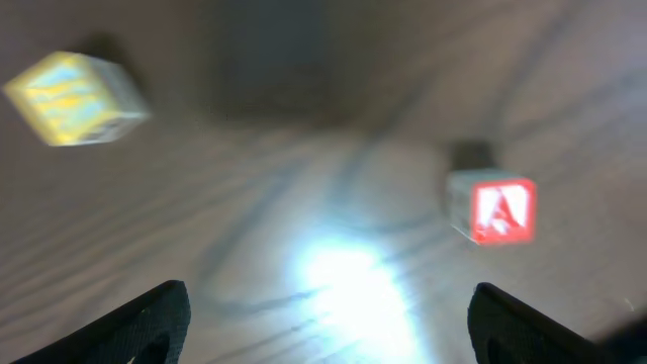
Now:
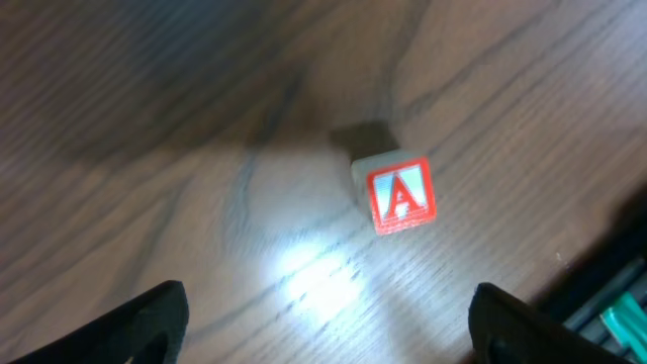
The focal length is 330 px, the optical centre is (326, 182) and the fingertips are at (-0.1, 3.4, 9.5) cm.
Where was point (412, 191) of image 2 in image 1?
[513, 210]
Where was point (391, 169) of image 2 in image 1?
[499, 185]
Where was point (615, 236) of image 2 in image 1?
out of view
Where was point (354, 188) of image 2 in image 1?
[446, 196]
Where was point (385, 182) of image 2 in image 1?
[490, 196]
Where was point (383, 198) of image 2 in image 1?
[485, 211]
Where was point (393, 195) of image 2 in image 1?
[495, 210]
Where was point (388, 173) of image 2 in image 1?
[494, 188]
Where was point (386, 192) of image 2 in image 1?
[489, 206]
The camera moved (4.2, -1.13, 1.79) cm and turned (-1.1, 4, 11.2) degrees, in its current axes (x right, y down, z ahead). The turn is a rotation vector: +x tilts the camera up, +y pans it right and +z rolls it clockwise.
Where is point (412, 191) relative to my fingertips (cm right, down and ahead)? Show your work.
Same point in image 1: (513, 210)
Lens distortion: small
Corrected for the turn = (513, 210) rotated by (1.1, -4, -11.2) degrees = (485, 169)
Shift in x = 485 - 412 = 73 px
Pixels from centre = 485 - 326 = 159 px
Depth = (focal length * move right - pixels from centre * move ahead) / shift = (330 * 4.2 - 159 * 1.79) / 73 = (1386 - 284.61) / 73 = 1101.39 / 73 = 15.1 cm
Right of the camera = (x - centre x) * depth / focal length = (412 - 326) * 15.1 / 330 = 3.9 cm
Down from the camera = (y - centre y) * depth / focal length = (191 - 182) * 15.1 / 330 = 0.4 cm
From the fingertips = (right, down, depth) - fingertips = (3.9, 0.4, 15.1) - (-0.1, 3.4, 9.5) = (4.0, -3.0, 5.6) cm
Would closing now pinch that exact spot? no
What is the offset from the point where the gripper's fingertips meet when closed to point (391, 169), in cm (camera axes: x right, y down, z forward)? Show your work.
Same point in image 1: (499, 185)
Lens distortion: small
Corrected for the turn = (499, 185) rotated by (1.1, -4, -11.2) degrees = (468, 148)
Shift in x = 468 - 391 = 77 px
Pixels from centre = 468 - 326 = 142 px
Depth = (focal length * move right - pixels from centre * move ahead) / shift = (330 * 4.2 - 142 * 1.79) / 77 = (1386 - 254.18) / 77 = 1131.82 / 77 = 14.7 cm
Right of the camera = (x - centre x) * depth / focal length = (391 - 326) * 14.7 / 330 = 2.9 cm
Down from the camera = (y - centre y) * depth / focal length = (169 - 182) * 14.7 / 330 = -0.6 cm
From the fingertips = (right, down, depth) - fingertips = (2.9, -0.6, 14.7) - (-0.1, 3.4, 9.5) = (3.0, -4.0, 5.2) cm
Would closing now pinch that exact spot? no
